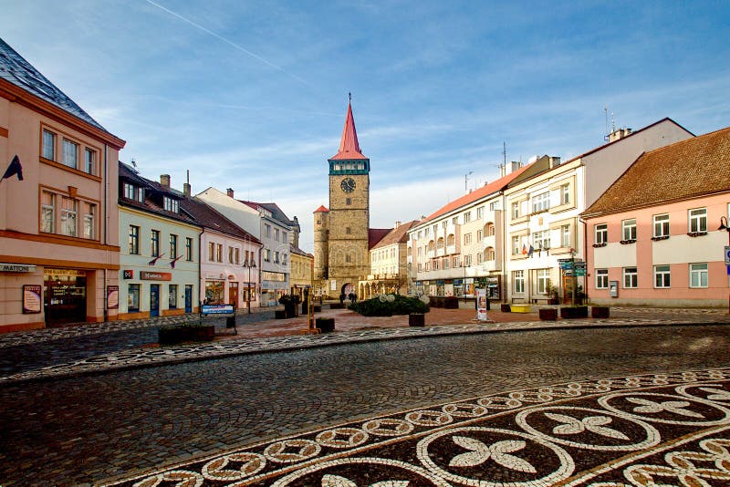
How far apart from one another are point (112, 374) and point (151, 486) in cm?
686

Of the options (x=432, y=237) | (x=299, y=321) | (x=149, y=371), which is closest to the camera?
(x=149, y=371)

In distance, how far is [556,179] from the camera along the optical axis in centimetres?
3781

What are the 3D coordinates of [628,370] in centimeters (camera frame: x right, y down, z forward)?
(501, 242, 881)

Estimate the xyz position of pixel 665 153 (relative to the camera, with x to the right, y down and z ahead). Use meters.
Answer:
(21.14, -6.32, 32.56)

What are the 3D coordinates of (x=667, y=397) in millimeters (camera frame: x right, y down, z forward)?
(4332, 2202, 6633)

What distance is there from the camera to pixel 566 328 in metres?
18.0

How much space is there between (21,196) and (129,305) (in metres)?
9.33

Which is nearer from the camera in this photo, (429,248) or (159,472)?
(159,472)

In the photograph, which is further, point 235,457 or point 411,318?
point 411,318

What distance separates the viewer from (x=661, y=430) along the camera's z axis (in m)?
5.18

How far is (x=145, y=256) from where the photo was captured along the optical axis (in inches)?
1136

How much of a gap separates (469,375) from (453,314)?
1939cm

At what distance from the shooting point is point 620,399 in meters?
6.52

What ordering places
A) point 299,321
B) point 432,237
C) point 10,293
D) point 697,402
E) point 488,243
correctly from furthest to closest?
point 432,237 > point 488,243 > point 299,321 > point 10,293 > point 697,402

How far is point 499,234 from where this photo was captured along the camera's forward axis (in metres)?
47.3

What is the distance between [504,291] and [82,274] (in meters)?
36.3

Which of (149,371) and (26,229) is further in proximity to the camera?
(26,229)

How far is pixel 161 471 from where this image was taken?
4430 mm

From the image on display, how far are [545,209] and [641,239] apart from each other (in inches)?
397

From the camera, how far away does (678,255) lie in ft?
90.8

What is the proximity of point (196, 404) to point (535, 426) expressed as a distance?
15.8ft

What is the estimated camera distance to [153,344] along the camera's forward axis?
48.9ft
